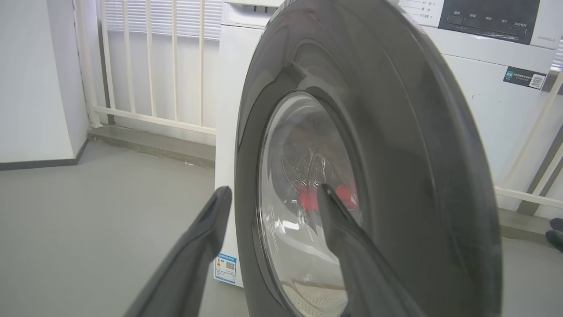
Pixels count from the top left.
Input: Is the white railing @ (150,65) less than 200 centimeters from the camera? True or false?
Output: True.
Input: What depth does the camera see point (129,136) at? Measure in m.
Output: 1.293 meters, roughly.
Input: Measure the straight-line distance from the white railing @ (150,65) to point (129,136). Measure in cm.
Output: Around 47.3 centimeters, point to point.
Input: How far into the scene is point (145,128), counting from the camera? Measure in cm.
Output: Depth: 132.6 centimeters.
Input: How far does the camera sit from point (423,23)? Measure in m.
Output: Maybe 0.340 meters.
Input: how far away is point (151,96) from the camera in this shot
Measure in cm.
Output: Maybe 119.0 centimeters.
